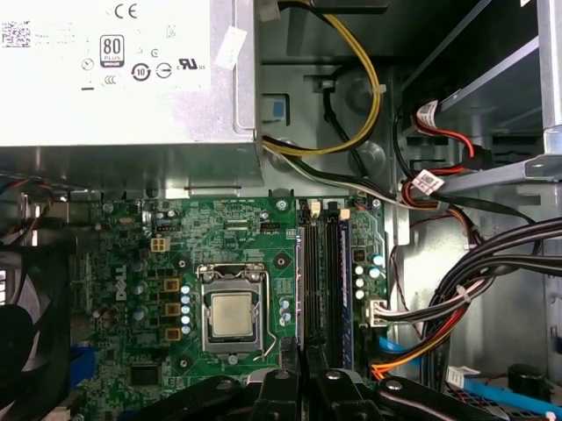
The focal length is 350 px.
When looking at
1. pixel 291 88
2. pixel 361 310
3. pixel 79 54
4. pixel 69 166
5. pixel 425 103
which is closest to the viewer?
pixel 79 54

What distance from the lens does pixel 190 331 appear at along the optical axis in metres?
0.262

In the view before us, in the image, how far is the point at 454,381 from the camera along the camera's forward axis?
23.2 centimetres

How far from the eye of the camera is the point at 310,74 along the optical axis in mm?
283

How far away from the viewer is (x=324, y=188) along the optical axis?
0.276 m

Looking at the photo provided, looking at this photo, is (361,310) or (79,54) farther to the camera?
(361,310)

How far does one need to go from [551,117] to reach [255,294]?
0.203 metres

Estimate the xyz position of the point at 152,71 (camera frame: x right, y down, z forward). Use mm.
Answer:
(-46, -52, 125)

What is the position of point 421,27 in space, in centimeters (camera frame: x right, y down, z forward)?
(9.1, -12.1, 22.1)

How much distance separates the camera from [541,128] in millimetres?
255

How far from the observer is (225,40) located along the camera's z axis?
126 mm

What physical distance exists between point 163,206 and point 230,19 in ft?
0.555

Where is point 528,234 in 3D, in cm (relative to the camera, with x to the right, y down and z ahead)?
(14.2, 1.1, 19.6)

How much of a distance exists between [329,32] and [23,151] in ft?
0.627

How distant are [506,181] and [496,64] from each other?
5.7 cm

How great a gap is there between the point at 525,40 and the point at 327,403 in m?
0.160

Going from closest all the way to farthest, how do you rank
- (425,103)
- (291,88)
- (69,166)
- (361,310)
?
(69,166) → (425,103) → (361,310) → (291,88)

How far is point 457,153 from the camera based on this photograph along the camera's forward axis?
27.8 cm

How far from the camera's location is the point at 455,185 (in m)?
0.187

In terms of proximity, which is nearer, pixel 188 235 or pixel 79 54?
pixel 79 54

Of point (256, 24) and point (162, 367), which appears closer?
point (256, 24)

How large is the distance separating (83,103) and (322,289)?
196 millimetres

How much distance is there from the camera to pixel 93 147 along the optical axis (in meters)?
0.129
